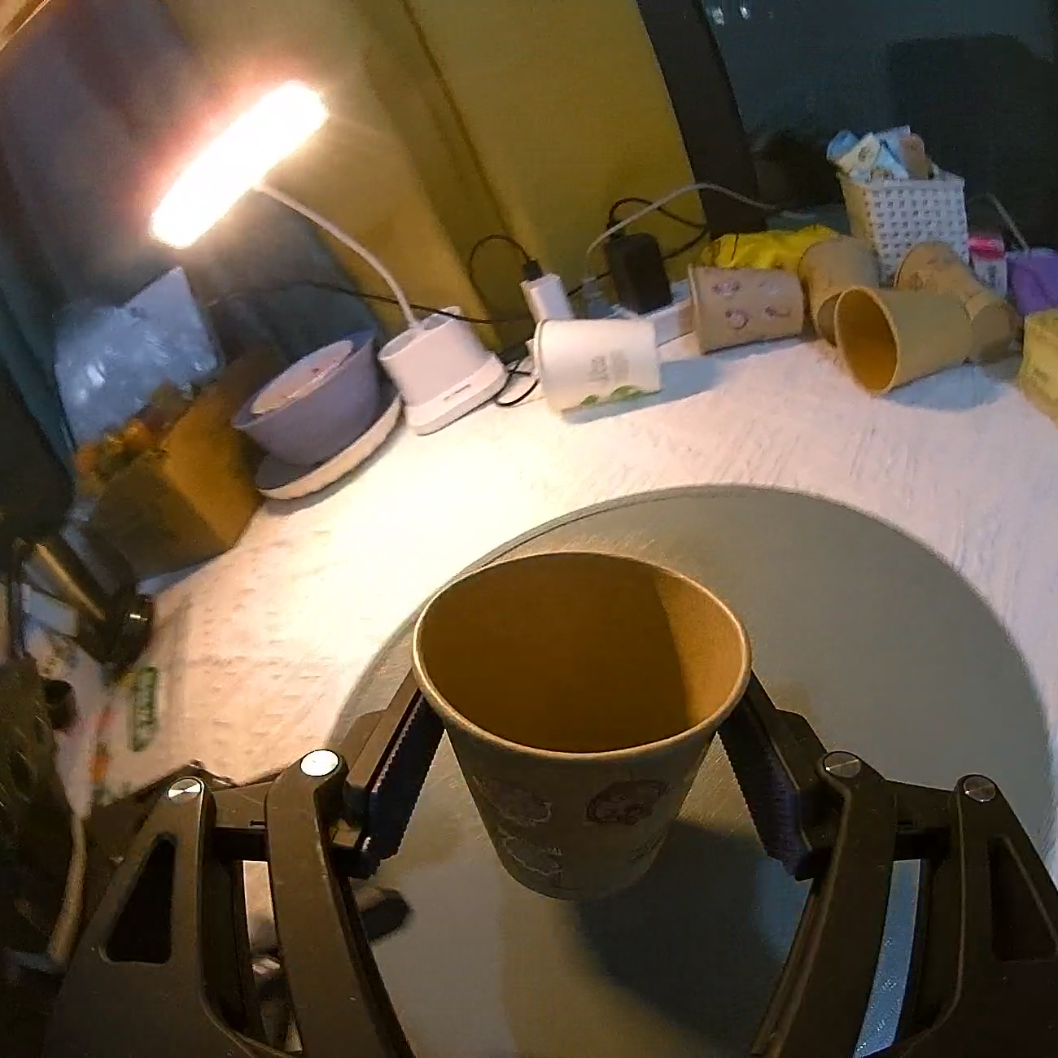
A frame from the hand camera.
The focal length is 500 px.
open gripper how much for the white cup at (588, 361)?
8.4 centimetres
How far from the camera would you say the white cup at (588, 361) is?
33.0 centimetres
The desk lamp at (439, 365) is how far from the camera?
43.9 centimetres
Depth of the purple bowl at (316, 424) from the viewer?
39.7 centimetres
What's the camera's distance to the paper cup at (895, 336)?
22.6 centimetres
